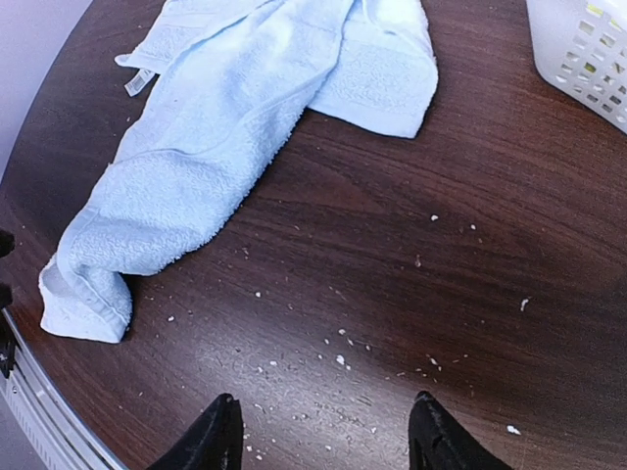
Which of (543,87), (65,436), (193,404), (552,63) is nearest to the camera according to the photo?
(552,63)

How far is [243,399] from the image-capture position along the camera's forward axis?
182 millimetres

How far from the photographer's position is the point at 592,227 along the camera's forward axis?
138 mm

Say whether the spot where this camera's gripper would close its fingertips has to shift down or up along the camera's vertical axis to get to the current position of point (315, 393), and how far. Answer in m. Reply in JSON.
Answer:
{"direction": "down", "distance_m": 0.034}

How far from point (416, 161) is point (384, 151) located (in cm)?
2.0

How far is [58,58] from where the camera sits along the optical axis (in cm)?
39.6

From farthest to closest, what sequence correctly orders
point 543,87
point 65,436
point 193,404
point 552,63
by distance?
point 65,436 → point 193,404 → point 543,87 → point 552,63

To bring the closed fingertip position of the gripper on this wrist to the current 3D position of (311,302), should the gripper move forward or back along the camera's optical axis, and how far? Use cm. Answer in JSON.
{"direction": "forward", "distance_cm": 8.9}

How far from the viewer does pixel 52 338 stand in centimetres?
25.7

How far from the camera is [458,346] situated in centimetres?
15.2

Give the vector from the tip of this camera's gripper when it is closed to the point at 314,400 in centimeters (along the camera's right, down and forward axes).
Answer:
(-0.4, 3.9, 7.7)

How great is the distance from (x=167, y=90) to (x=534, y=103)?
275 millimetres

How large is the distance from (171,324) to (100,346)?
0.094 m

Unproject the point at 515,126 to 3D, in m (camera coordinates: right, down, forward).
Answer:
(0.113, -0.061, 0.161)

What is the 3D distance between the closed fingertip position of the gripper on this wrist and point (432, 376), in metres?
0.086

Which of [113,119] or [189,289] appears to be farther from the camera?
[113,119]

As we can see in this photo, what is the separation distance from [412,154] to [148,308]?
20.7cm

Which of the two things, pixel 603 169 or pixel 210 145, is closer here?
pixel 603 169

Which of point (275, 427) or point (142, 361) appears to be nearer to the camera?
point (275, 427)

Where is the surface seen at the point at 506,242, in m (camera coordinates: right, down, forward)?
(0.098, 0.005, 0.154)

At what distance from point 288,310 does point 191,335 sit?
0.073 meters

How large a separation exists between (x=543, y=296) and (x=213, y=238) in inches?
7.81

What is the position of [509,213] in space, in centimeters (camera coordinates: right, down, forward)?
(10.1, -1.0, 15.6)

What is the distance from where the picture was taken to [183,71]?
23.9 cm

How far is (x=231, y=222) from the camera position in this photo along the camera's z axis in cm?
20.7

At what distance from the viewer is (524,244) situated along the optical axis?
150 mm

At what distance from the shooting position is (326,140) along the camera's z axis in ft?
0.645
